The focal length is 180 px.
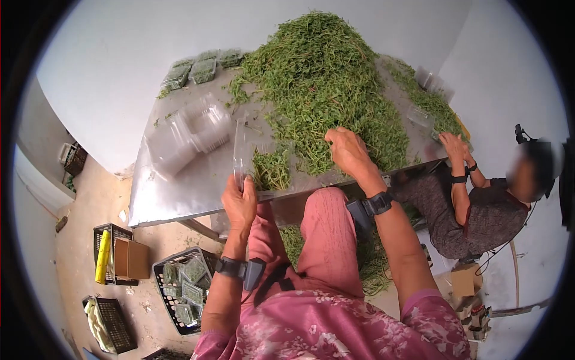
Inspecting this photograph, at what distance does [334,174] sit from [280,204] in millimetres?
610

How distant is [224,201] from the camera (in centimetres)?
35.2

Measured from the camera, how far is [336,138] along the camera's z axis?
0.354 meters

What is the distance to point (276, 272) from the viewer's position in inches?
20.94

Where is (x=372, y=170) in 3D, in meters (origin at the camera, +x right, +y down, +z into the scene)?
(0.146, -0.027, 0.323)

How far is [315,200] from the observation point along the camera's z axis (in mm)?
429

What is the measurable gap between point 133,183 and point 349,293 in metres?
0.687

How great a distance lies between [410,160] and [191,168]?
66.1cm

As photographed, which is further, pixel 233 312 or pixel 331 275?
pixel 331 275

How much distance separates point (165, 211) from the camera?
37.9cm

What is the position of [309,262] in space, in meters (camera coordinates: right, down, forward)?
(0.038, 0.197, 0.442)

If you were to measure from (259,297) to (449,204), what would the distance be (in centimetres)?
85.8

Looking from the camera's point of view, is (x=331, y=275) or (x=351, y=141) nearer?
(x=351, y=141)

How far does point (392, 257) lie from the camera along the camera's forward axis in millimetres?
308

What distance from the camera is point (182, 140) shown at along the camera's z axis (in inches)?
14.76

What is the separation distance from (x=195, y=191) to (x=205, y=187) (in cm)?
3.0

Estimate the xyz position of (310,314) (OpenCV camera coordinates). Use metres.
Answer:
(0.026, 0.213, 0.250)

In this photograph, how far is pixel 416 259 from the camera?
246 mm

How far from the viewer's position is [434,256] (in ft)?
2.315

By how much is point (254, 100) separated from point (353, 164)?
421 millimetres
